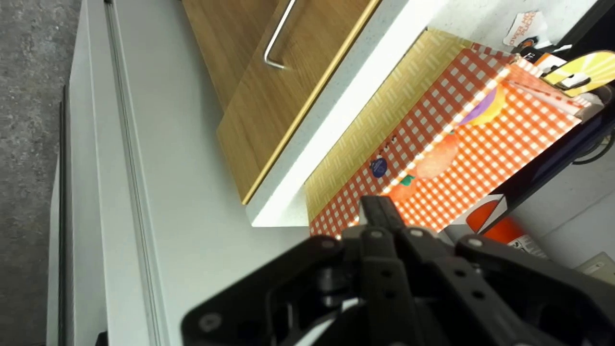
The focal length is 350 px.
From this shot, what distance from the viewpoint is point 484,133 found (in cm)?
41.9

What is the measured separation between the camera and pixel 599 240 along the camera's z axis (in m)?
0.693

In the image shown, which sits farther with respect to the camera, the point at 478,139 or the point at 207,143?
the point at 207,143

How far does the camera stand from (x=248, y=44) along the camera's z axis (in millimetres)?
564

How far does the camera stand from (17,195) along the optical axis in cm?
129.6

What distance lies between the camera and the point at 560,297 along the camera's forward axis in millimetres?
98

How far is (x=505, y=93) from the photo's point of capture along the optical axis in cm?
39.8

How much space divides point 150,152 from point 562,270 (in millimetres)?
544

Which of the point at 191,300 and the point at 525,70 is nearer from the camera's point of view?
the point at 525,70

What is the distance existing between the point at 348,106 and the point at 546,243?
64.7cm

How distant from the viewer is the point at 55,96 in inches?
43.72

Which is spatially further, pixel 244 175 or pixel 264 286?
pixel 244 175

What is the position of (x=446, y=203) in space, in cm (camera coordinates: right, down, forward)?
(17.6, 3.8, 45.1)

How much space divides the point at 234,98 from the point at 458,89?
1.121ft

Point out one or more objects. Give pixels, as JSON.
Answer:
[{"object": "handle", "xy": [276, 35]}]

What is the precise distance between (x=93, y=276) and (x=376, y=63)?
0.428 meters

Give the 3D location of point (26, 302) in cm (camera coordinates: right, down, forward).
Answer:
(-141.9, 64.6, 177.5)

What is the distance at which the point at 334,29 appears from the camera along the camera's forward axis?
14.42 inches
